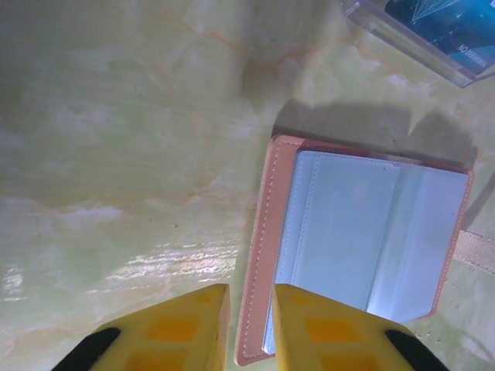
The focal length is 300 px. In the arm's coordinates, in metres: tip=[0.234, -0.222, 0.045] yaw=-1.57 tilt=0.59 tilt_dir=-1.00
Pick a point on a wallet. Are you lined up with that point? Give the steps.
Wallet: pixel (356, 226)
Going straight down, the gripper lands at: (210, 243)
Offset right in the image ≈ 0.071 m
Offset up in the image ≈ 0.000 m
Image right, in the arm's axes = (cos(yaw), sin(yaw)) = (cos(-1.57), sin(-1.57)) = (0.001, -1.000)
Image up, in the arm's axes = (-sin(yaw), cos(yaw)) = (1.000, 0.001)
Move = offset right * image right + offset up * image up = 0.071 * (0.001, -1.000) + 0.000 * (1.000, 0.001) = (0.000, -0.071) m
Target = tip + move = (0.234, -0.222) + (0.000, -0.071) = (0.234, -0.293) m
Length of the move = sqrt(0.000^2 + (-0.071)^2) = 0.071 m
Lined up (within 0.02 m)? 0.071 >= 0.02, so no
